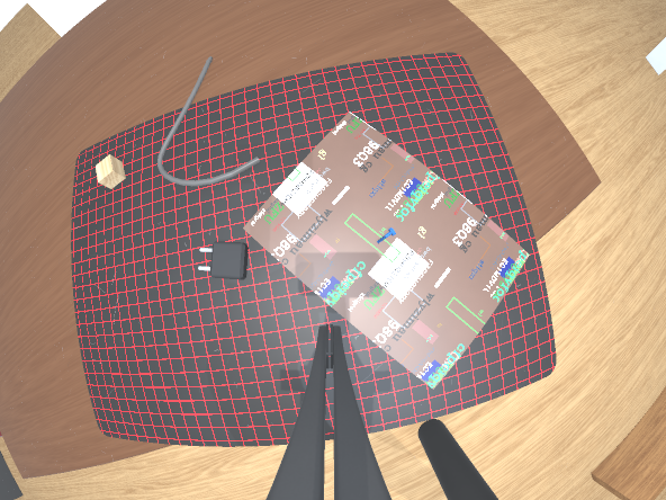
nearer jaws the book at (399, 275) vs the block at (110, 171) ... the book
the plug at (227, 260) horizontal offset from tool tip ... left: 10 cm
fingers to point (433, 192) forward along the approach axis ... 15 cm
